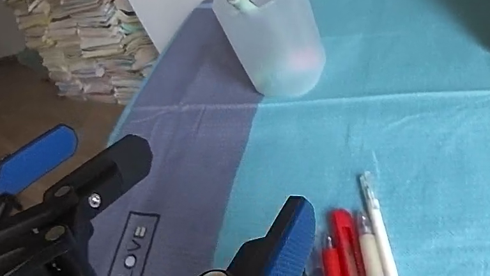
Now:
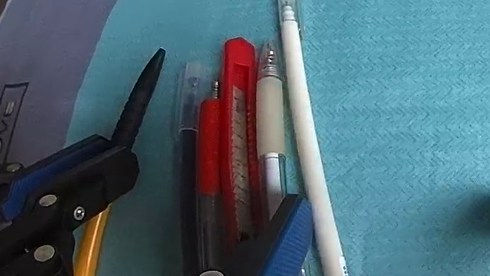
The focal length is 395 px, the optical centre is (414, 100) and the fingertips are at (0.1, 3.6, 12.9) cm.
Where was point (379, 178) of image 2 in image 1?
out of view
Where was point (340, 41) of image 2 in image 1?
[423, 207]
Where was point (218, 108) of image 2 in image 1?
[337, 253]
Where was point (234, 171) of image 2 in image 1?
out of view
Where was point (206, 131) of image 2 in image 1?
[330, 267]
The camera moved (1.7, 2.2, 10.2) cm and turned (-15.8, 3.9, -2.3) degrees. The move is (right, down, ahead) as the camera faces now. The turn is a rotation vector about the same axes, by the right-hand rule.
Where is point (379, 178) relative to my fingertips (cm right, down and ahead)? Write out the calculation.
Same point in image 1: out of view, so can't triangulate
Depth by eye ≈ 13.1 cm
Right of the camera = (x - centre x) * depth / focal length = (379 - 414) * 13.1 / 395 = -1.2 cm
Down from the camera = (y - centre y) * depth / focal length = (178 - 100) * 13.1 / 395 = 2.6 cm
Offset = (right, down, depth) - fingertips = (-1.2, 2.6, 13.1) - (0.1, 3.6, 12.9) = (-1.3, -1.0, 0.2) cm
Between the fingers? yes
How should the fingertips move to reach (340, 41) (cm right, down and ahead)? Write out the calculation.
Same point in image 1: (423, 207)
Lens distortion: small
Without the rotation = (423, 207) rotated by (15.8, -3.9, 2.3) degrees = (394, 95)
Disparity in x = 394 - 340 = 54 px
Pixels from centre = 394 - 414 = -20 px
Depth = (focal length * move right - pixels from centre * move ahead) / disparity = (395 * 1.7 - (-20) * 10.2) / 54 = (671.5 - (-204)) / 54 = 875.5 / 54 = 16.2 cm
Right of the camera = (x - centre x) * depth / focal length = (340 - 414) * 16.2 / 395 = -3.0 cm
Down from the camera = (y - centre y) * depth / focal length = (41 - 100) * 16.2 / 395 = -2.4 cm
Offset = (right, down, depth) - fingertips = (-3.0, -2.4, 16.2) - (0.1, 3.6, 12.9) = (-3.1, -6.0, 3.3) cm
Between the fingers? no
